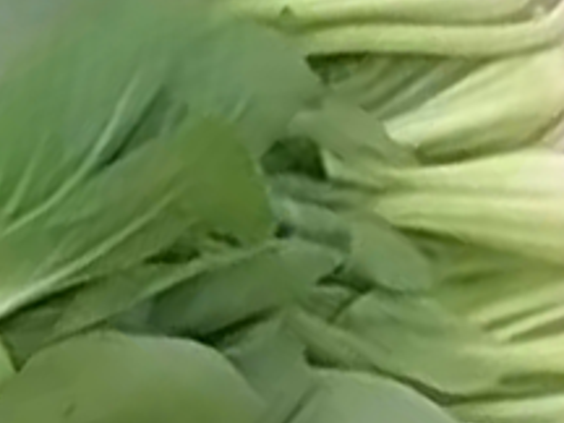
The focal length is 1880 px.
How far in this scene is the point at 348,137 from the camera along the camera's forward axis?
0.55 metres

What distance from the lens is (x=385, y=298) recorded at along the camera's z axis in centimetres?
53.3

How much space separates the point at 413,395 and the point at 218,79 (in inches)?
3.87

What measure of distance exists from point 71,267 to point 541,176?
0.529 feet

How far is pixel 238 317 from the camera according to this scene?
18.93 inches

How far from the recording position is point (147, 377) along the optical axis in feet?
1.44

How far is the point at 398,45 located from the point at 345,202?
2.43 inches

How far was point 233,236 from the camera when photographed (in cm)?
46.8

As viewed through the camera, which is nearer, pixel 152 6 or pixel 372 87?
pixel 152 6

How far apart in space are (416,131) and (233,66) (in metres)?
0.09

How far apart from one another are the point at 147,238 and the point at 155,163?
0.063 ft

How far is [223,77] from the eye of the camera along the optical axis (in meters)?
0.49

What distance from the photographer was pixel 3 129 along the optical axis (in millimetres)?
457

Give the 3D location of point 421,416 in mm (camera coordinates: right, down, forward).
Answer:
(36, 54, 501)

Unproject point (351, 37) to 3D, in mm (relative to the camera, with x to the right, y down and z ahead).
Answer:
(20, -52, 565)

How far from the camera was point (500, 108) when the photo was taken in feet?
1.89

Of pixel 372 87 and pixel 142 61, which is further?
pixel 372 87

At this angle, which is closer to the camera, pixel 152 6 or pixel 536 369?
pixel 152 6

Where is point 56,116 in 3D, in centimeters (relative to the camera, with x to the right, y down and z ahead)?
(-5.5, -2.3, 45.8)

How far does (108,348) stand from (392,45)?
0.557ft

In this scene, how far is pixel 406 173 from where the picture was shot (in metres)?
0.55
